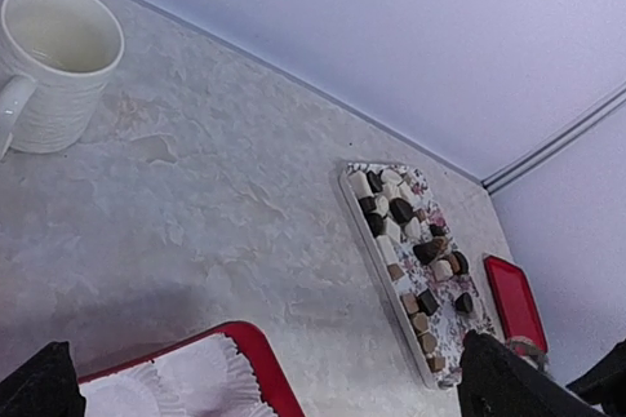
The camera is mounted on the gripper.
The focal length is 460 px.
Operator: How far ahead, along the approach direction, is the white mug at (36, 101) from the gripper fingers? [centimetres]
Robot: 18.4 centimetres
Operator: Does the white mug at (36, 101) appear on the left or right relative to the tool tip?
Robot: Left
